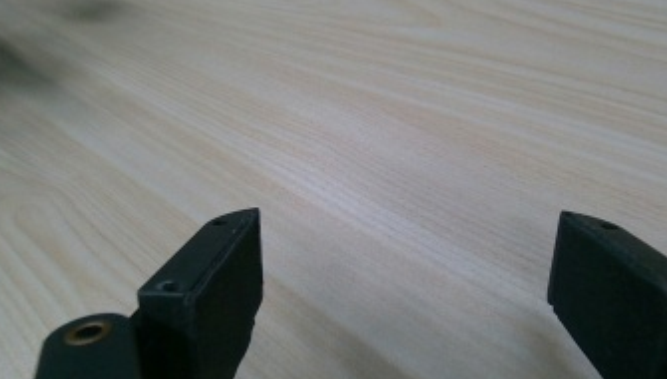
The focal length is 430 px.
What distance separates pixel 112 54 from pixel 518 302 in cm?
23.1

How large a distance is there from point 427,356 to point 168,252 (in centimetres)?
9.3

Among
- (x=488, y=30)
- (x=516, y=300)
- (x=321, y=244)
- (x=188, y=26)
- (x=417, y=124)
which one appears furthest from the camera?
(x=188, y=26)

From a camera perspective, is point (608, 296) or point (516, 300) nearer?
point (608, 296)

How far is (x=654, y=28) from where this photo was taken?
15.9 centimetres

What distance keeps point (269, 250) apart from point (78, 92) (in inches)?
5.85

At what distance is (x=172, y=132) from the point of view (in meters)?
0.188

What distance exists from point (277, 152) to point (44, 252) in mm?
92

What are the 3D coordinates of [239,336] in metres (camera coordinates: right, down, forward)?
(-0.018, 0.028, 0.083)

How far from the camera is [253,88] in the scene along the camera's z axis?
19.3cm

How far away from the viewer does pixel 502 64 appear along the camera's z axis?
167mm

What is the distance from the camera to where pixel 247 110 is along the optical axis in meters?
0.185

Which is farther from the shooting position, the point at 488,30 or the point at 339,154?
the point at 488,30

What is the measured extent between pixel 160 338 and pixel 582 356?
0.316 feet

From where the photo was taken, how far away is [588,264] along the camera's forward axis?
0.243ft

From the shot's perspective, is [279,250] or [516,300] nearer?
[516,300]

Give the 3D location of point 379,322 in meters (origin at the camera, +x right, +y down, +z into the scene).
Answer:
(0.013, 0.037, 0.119)

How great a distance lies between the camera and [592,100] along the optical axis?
0.146 meters

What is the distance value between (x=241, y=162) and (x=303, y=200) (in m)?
0.033

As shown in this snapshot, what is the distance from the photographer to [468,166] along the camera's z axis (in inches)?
5.62

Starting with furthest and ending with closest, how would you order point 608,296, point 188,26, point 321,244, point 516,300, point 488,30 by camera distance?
point 188,26 → point 488,30 → point 321,244 → point 516,300 → point 608,296

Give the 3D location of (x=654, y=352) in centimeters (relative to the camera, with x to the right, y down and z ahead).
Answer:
(4.6, 2.3, 5.8)

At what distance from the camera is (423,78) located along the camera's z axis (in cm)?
17.3
